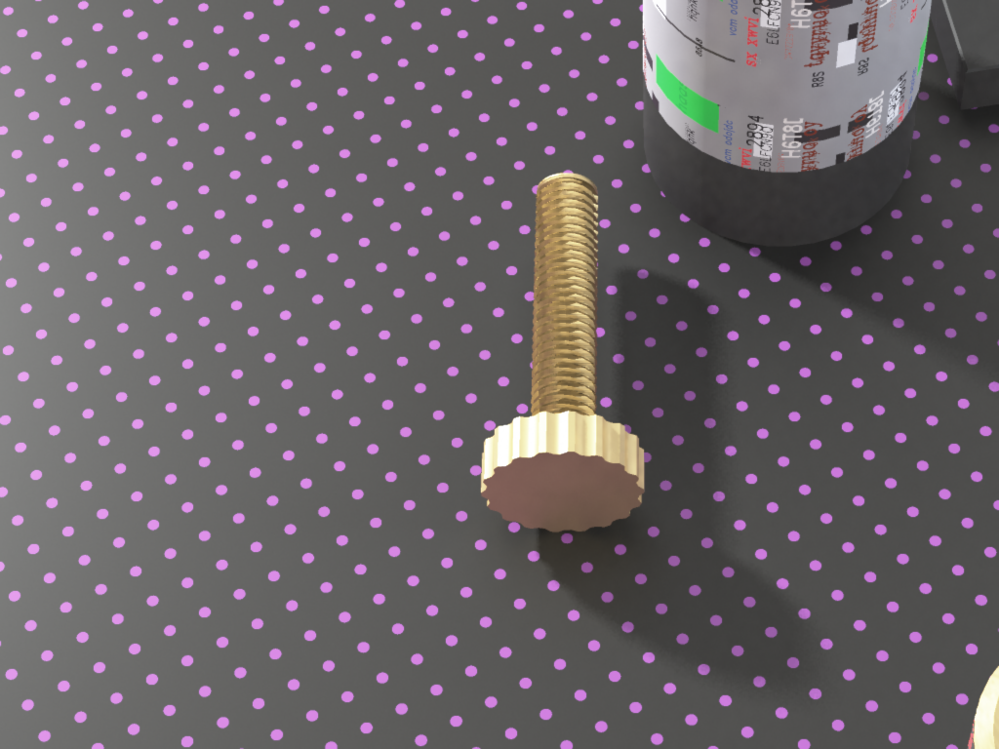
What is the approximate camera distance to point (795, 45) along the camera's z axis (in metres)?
0.777

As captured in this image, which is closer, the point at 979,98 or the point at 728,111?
the point at 728,111

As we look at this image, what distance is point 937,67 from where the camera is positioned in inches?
35.35

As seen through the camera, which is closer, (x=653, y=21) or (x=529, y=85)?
(x=653, y=21)

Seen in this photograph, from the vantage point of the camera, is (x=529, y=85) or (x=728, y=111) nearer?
(x=728, y=111)

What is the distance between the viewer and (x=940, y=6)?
89.1 cm

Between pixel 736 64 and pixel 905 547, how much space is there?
0.500 feet

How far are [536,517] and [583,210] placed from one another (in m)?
0.100

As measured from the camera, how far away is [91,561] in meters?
0.813

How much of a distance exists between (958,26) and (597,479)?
0.212 meters

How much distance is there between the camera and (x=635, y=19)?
36.02 inches

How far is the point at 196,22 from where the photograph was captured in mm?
924

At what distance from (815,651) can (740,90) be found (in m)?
0.168

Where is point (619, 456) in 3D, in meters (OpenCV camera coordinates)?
(0.035, 0.024, 0.776)

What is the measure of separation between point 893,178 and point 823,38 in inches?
3.87

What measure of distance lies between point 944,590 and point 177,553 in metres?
0.230

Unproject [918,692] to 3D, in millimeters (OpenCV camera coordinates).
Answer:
(121, 92, 776)

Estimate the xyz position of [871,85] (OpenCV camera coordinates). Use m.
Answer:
(0.111, -0.086, 0.803)

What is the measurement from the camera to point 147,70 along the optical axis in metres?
0.913

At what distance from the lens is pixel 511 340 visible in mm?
848

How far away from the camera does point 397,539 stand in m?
0.811
